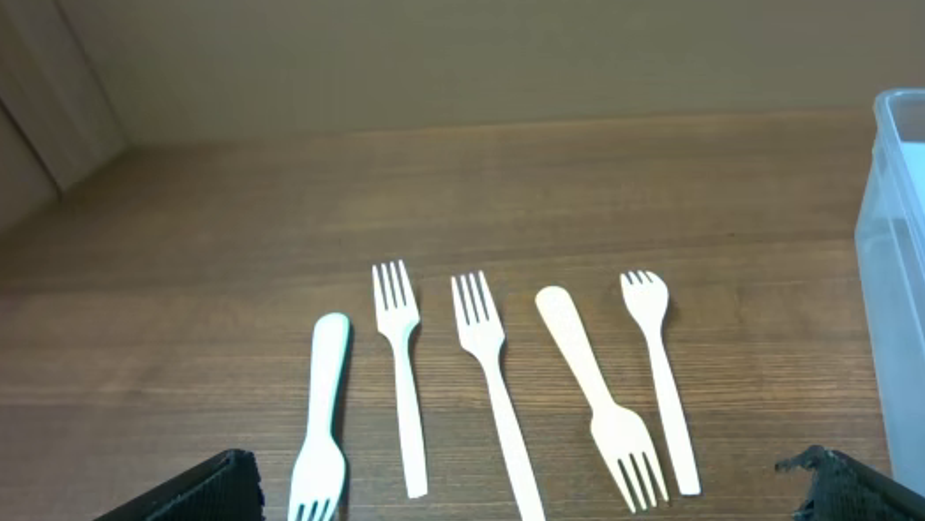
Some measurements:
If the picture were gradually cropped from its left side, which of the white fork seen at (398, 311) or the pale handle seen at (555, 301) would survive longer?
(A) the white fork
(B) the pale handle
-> B
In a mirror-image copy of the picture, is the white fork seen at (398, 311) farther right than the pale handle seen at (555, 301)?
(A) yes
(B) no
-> A
